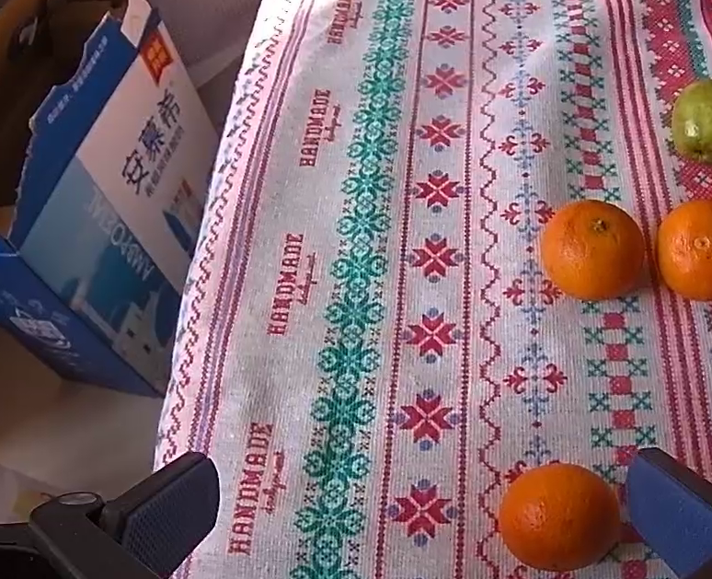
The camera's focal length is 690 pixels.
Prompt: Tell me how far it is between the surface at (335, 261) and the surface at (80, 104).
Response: 29.2 cm

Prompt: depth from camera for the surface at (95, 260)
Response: 48.0 cm

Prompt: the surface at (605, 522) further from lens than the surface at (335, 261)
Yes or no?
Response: no

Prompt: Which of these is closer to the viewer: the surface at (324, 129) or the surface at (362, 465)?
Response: the surface at (362, 465)

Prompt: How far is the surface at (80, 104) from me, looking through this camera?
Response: 43.1 cm

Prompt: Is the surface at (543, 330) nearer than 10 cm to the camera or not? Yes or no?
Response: no

